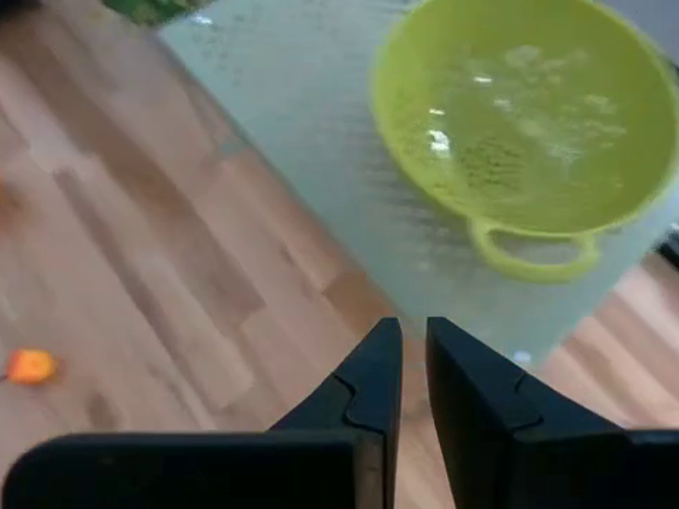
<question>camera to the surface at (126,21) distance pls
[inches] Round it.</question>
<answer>21 inches</answer>
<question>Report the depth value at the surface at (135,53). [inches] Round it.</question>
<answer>20 inches</answer>
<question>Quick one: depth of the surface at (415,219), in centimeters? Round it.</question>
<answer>27 centimeters</answer>
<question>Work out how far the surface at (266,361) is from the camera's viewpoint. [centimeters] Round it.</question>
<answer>39 centimeters</answer>
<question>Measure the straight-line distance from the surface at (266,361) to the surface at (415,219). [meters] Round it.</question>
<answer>0.20 meters</answer>
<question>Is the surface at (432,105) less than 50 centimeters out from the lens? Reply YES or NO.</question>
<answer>YES</answer>
